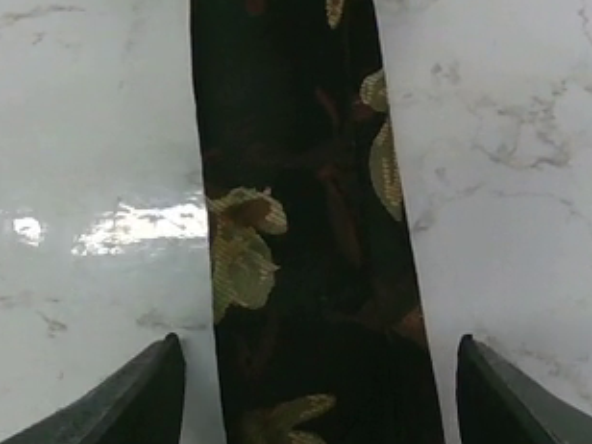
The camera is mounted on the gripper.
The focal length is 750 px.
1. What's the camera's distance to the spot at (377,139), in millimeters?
158 millimeters
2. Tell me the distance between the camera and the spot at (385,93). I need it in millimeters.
161 millimeters
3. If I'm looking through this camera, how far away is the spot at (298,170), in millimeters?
144 millimeters
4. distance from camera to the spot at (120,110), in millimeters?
161 millimeters
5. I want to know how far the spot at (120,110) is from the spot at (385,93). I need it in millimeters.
56 millimeters
